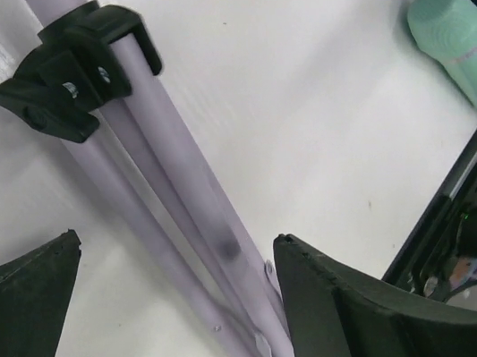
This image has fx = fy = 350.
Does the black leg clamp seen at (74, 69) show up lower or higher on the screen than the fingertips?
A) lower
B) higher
B
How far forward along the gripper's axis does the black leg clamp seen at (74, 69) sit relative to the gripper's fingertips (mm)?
21 millimeters
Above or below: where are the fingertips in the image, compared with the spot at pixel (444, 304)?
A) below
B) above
B
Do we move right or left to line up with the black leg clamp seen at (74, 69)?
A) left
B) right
A
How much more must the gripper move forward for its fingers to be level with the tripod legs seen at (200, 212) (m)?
0.007 meters
